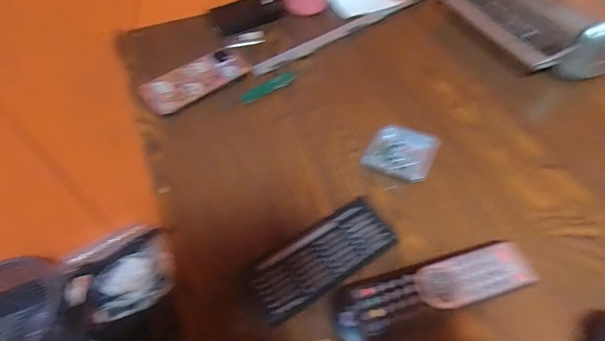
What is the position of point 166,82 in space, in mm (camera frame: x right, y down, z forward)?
(-185, -120, 491)

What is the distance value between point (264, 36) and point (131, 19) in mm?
194

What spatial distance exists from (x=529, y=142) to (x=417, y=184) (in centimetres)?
16.7

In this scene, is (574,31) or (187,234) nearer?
(187,234)

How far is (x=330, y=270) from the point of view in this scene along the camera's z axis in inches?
13.76

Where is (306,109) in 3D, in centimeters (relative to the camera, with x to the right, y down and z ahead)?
(0.6, -8.2, 48.1)

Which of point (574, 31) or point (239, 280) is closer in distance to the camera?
point (239, 280)

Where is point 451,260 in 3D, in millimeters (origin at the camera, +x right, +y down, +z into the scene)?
(144, 88, 350)

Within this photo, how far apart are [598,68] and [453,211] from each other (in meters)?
0.320

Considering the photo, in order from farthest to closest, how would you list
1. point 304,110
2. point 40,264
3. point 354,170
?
point 40,264, point 304,110, point 354,170

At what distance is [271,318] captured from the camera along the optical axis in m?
0.324

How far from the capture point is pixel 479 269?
1.129ft

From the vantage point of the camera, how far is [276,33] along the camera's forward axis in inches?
21.96

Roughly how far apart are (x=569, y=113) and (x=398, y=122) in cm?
23.4

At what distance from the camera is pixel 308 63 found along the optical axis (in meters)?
0.526

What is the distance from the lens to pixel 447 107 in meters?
0.484

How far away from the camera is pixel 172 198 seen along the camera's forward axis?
1.349ft

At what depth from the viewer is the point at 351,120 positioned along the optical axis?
1.526 feet

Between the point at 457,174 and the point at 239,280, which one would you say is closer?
the point at 239,280

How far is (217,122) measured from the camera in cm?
48.1

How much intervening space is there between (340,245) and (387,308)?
0.242 ft

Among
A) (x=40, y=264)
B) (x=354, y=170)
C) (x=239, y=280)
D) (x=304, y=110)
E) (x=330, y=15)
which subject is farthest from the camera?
(x=40, y=264)

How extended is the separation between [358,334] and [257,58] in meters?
0.387
